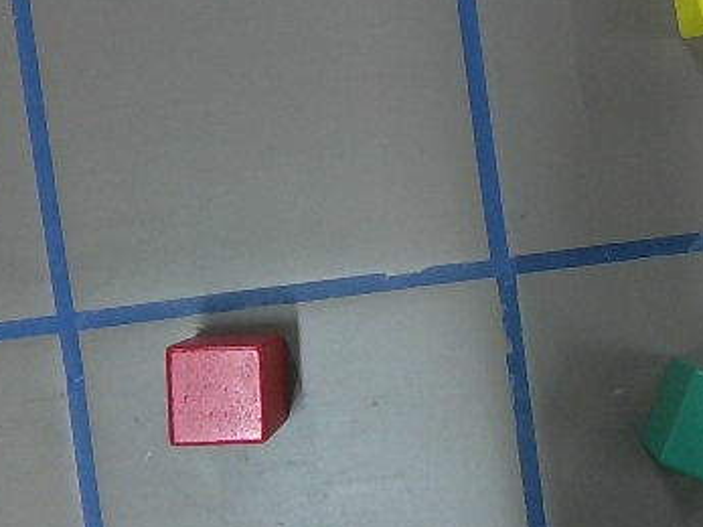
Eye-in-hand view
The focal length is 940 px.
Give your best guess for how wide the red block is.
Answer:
63 mm, roughly.
